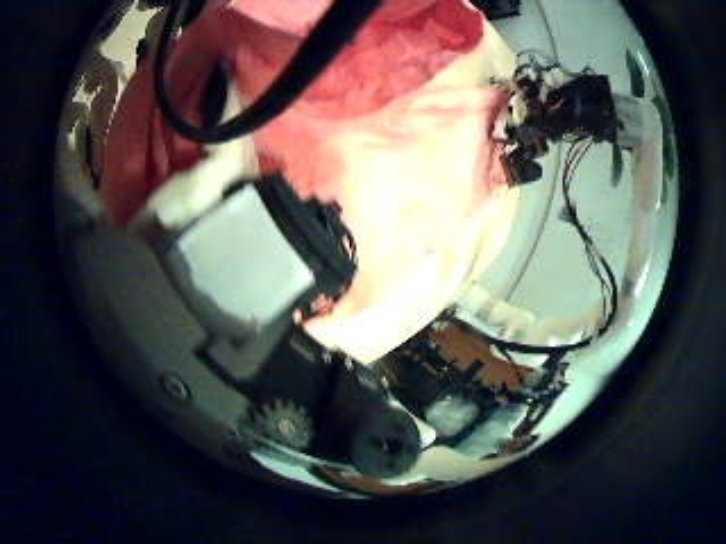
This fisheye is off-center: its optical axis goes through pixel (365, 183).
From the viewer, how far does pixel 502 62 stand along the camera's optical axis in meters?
0.28

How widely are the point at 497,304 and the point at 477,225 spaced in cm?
34.7

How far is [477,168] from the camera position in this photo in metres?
0.26

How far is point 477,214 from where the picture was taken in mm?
325

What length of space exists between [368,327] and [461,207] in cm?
24.5

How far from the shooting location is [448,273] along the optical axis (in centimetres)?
32.2

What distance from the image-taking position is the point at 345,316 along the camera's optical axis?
0.623ft

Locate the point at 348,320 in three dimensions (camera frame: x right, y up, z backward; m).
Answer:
(-0.024, -0.188, -0.195)

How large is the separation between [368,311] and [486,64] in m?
0.47

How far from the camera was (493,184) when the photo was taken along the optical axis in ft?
1.09

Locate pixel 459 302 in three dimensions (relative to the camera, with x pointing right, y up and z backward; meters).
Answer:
(0.329, -0.419, -0.476)

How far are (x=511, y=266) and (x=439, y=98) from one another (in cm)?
147.6

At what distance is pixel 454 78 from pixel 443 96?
0.08 metres

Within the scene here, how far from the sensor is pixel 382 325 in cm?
24.4

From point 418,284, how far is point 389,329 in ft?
0.38

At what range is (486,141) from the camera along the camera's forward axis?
261mm

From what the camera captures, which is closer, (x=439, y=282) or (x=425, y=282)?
(x=425, y=282)

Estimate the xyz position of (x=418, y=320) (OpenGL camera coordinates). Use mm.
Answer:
(125, -324, -325)

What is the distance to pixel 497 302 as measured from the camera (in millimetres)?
393
